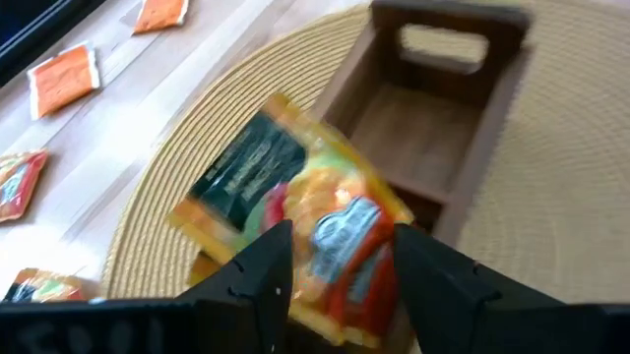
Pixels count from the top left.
Operator: Please determine how far apart pixel (18, 272) and the yellow-orange tea sachet seen at (296, 210) are. Give it in cm. Just the number.
Robot: 22.1
Operator: Please determine how far apart pixel (278, 168) and pixel (65, 279) are. Give it in cm. Just the number.
Robot: 17.5
Operator: Please determine how far apart pixel (361, 146) and pixel (81, 73) are. Give it in cm. Just the number.
Robot: 28.4
Operator: Please determine how far apart pixel (28, 27) and pixel (92, 47) are. Give it in cm. Just the number.
Robot: 9.0
Operator: Which lies at a shorter distance from the camera: pixel (18, 272) or the yellow-orange tea sachet seen at (296, 210)?
Robot: yellow-orange tea sachet seen at (296, 210)
Operator: How far is pixel (28, 27) from where the picture was taken? Give it in cm. Just the number.
Robot: 33.7
Operator: Between pixel (65, 279) and pixel (81, 73), which is nearer the lens?
Robot: pixel (65, 279)
